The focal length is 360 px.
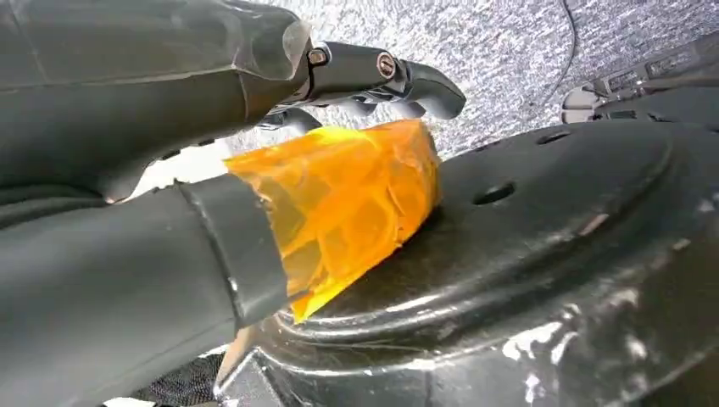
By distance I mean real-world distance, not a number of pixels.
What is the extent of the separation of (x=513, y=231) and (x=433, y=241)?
15 millimetres

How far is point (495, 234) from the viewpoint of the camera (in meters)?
0.065

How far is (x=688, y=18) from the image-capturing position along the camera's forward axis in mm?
723

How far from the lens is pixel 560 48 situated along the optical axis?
2.898ft

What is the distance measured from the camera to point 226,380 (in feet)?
0.290

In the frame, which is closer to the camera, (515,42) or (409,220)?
(409,220)

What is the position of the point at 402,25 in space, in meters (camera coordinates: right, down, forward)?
(0.113, -0.558, 1.123)

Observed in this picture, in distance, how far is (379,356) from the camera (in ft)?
0.197

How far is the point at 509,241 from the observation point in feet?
0.202

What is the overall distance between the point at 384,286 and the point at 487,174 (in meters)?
0.043

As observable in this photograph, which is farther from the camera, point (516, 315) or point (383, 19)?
point (383, 19)

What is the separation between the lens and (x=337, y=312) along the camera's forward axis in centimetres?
7.2

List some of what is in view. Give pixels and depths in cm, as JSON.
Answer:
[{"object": "black shell", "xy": [543, 281], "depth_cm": 5.6}]

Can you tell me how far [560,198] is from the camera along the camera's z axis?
6.7 centimetres

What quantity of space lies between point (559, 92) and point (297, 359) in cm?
104.4

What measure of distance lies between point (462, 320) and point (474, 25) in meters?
1.107

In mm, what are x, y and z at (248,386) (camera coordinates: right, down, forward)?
(-29, 44, 87)

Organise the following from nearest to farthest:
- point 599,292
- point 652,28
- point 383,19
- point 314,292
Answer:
point 599,292 → point 314,292 → point 652,28 → point 383,19
